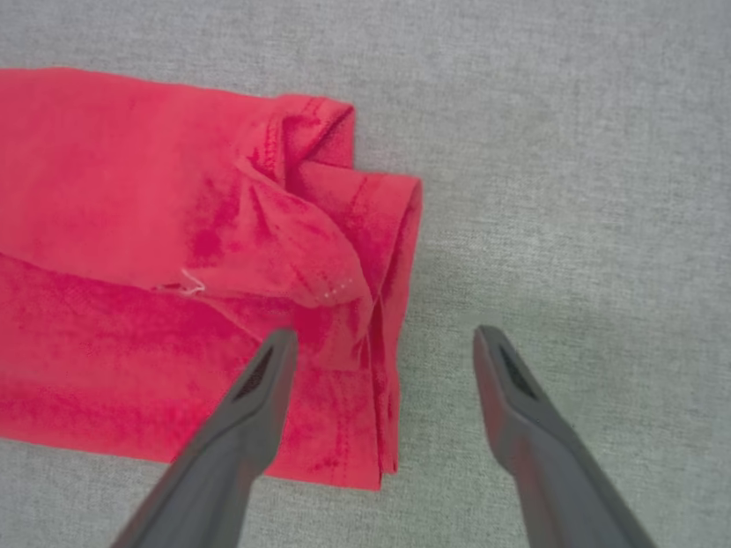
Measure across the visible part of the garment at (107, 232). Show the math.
Physical span ≈ 15.0 cm
Edges: (83, 449), (125, 78)
Span in the image = √((125 - 83)² + (449 - 78)²) = 373 px
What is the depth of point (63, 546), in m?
0.175
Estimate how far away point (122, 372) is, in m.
0.166
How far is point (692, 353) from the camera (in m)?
0.160
